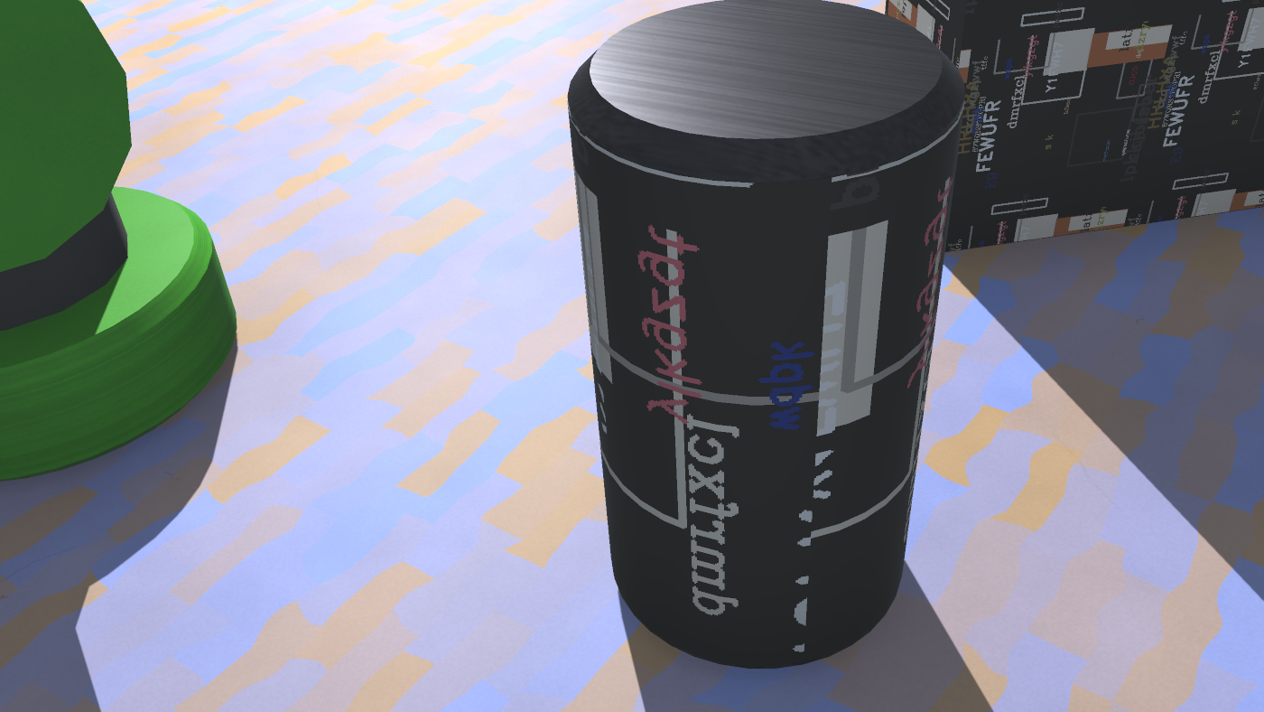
(1) Tell me how far into the scene the spot at pixel column 94, row 226 sits, measured from the camera.
Solution: 30.2 cm
(2) How far back from the lens is the can located at column 762, row 312?
Solution: 17.9 cm
(3) What's the depth to the spot at pixel column 766, row 419?
Solution: 19.3 cm
(4) Tell me the distance from the viewpoint to the spot at pixel column 1122, row 98.
Solution: 33.8 cm
(5) Which is farther away in this picture, the spot at pixel column 1003, row 471 or the spot at pixel column 1251, row 56?
Solution: the spot at pixel column 1251, row 56
